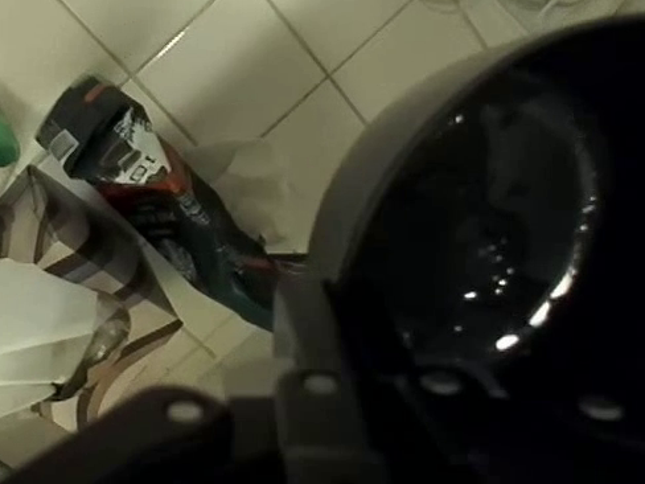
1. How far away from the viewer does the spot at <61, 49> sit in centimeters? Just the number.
68
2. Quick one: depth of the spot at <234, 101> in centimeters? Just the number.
75
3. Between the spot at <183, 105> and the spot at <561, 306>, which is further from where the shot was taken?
spot at <183, 105>
